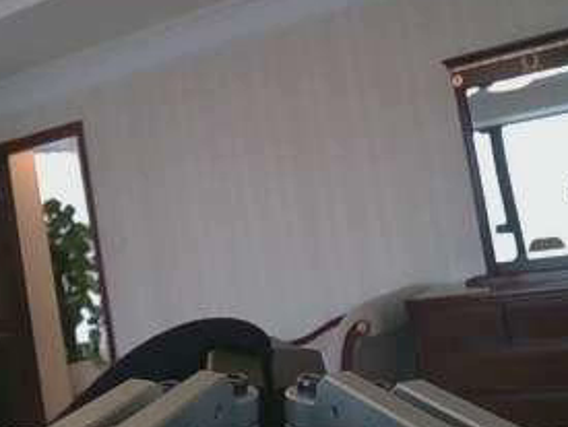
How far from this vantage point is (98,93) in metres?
4.837

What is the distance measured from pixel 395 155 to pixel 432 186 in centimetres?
23.2

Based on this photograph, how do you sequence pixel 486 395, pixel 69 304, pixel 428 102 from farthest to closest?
pixel 69 304, pixel 428 102, pixel 486 395

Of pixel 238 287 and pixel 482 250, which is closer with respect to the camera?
pixel 482 250

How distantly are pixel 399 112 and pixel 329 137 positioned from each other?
38.8 centimetres

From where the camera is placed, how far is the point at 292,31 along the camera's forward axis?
4.129m

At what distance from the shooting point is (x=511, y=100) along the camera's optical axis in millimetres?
3586

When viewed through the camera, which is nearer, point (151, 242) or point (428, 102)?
point (428, 102)

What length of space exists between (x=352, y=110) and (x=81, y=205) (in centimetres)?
201.0

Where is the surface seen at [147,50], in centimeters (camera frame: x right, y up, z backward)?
(-79.2, 94.6, -460.9)

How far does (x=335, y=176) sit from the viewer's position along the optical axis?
4.074m

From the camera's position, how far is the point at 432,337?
3391 mm

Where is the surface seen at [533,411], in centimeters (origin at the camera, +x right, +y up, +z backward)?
(94.5, -75.4, -319.5)

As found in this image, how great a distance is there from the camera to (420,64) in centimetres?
380.5

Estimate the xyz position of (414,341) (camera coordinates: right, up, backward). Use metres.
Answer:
(0.533, -0.530, -3.445)

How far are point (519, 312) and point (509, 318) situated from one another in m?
0.049

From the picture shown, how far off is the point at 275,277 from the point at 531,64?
1.668 meters

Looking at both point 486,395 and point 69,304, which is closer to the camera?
point 486,395

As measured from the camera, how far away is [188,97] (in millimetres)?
4487

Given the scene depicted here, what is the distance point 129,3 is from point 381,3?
4.040ft

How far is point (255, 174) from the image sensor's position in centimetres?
431.0

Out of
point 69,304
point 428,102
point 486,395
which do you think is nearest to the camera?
point 486,395

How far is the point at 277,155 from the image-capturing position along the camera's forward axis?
423.3cm
